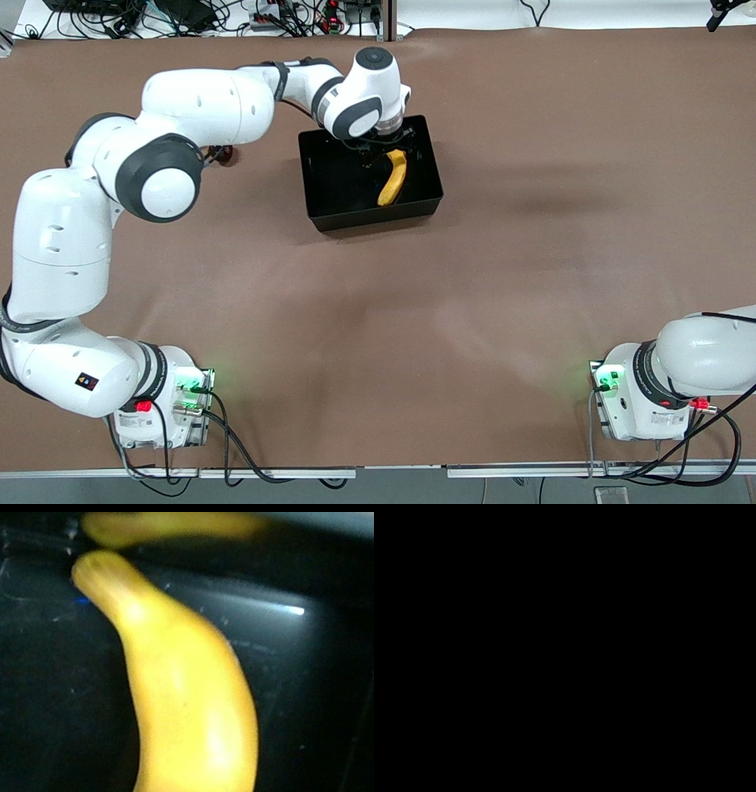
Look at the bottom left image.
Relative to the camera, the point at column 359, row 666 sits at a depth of 18.8 cm.
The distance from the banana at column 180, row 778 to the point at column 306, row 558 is 7.2 cm.
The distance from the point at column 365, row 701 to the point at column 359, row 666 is 1.4 cm.
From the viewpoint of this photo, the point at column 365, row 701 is 19.1 cm away.
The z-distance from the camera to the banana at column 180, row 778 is 14.4 cm.
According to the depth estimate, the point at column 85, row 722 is 17.5 cm from the camera.
